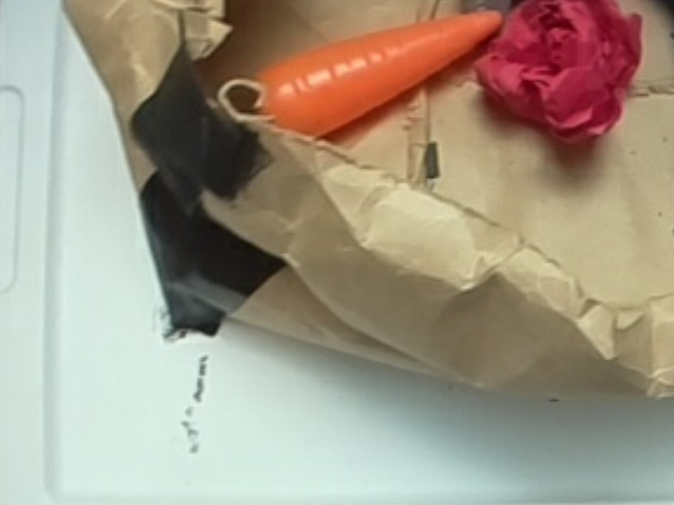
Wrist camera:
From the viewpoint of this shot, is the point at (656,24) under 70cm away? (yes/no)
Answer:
yes
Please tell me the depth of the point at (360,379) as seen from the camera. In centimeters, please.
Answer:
31.4cm
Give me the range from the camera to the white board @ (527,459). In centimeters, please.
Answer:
29.7cm
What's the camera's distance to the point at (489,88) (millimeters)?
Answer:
317mm
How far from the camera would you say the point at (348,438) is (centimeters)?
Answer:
30.9cm
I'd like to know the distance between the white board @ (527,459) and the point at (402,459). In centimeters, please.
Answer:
5.0cm
